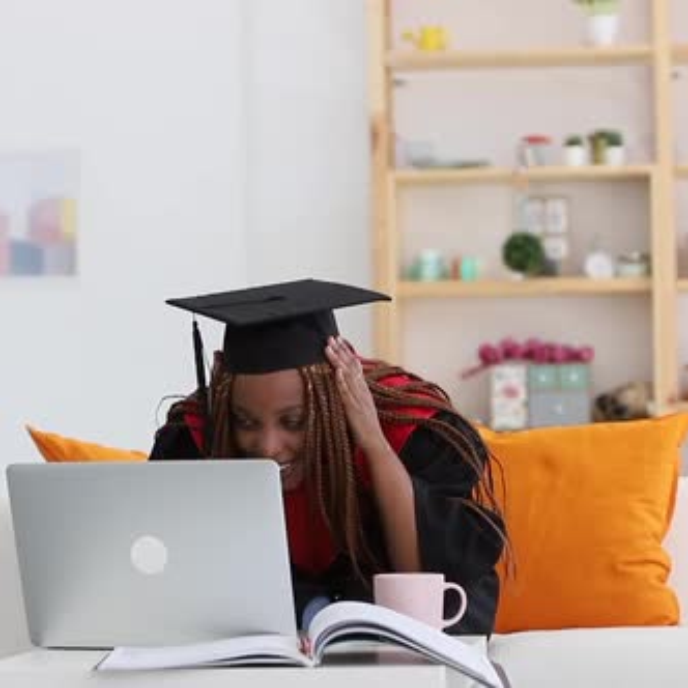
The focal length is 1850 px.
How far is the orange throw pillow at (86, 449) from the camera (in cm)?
315.2
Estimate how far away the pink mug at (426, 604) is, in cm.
215.8
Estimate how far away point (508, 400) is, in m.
5.426
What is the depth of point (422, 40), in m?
5.469
